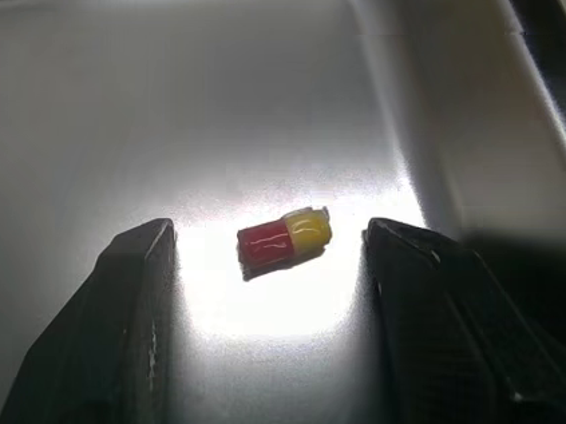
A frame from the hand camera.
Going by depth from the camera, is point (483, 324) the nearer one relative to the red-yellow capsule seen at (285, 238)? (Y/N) Y.
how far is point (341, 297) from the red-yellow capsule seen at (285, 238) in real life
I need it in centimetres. 1.5 cm.
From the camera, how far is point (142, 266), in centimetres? 7.5 cm.
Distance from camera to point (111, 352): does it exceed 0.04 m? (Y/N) Y.
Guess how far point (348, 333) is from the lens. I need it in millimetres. 99 mm.
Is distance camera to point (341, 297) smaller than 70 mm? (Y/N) N.
